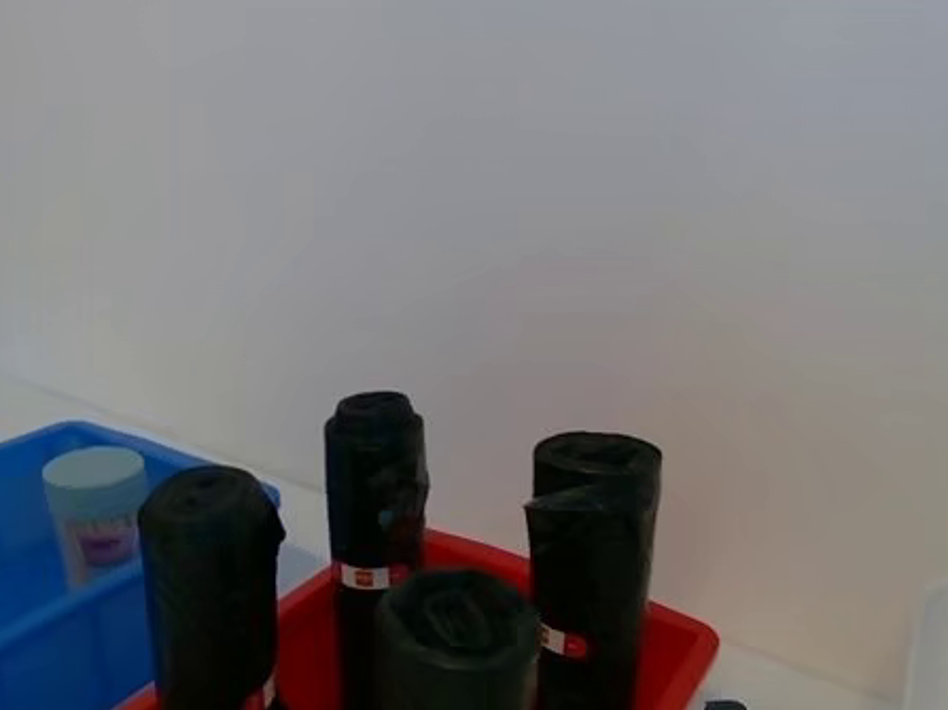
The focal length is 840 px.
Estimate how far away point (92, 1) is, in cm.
54.7
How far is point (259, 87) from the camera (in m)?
0.51
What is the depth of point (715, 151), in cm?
38.7
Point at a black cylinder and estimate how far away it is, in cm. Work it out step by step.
Position in the image: (213, 535)
Endpoints: (157, 686), (273, 674)
Apparent size = sqrt((273 - 157)**2 + (686 - 674)**2) = 117 px
True size ~ 3.6 cm
Depth = focal length * true size / apparent size = 840 * 3.6 / 117 = 25.8 cm
